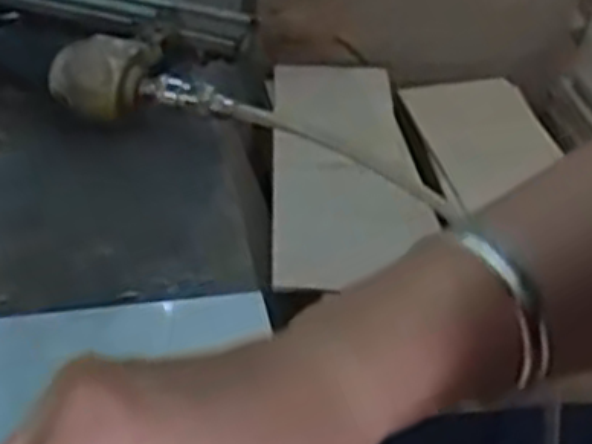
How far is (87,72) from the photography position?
551 millimetres

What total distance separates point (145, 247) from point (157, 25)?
0.587 ft

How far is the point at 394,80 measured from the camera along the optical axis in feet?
3.030

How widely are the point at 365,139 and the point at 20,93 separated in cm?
30.9

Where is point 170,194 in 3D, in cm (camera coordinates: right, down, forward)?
(-7.0, -1.5, 53.7)

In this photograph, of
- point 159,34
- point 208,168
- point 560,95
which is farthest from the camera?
point 560,95

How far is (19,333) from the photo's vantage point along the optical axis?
450 millimetres

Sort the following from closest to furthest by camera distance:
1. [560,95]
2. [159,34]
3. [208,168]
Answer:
[208,168]
[159,34]
[560,95]

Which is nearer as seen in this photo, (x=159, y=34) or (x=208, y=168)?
(x=208, y=168)

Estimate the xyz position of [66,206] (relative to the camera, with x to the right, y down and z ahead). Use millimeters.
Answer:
(-125, -8, 519)

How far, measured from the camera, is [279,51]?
0.885 meters

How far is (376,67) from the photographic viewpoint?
910 millimetres

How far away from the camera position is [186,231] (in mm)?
520

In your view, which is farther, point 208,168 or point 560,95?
point 560,95

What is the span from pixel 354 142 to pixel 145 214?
0.301 meters

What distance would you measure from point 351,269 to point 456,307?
0.401 m

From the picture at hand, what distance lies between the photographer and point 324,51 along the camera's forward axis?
2.954 feet

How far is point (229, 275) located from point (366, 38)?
450 millimetres

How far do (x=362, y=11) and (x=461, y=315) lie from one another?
60.2 cm

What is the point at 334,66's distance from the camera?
2.975 ft

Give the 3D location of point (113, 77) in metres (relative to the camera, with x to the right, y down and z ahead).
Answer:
(-0.106, -0.084, 0.555)

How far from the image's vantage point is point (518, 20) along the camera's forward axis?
909mm
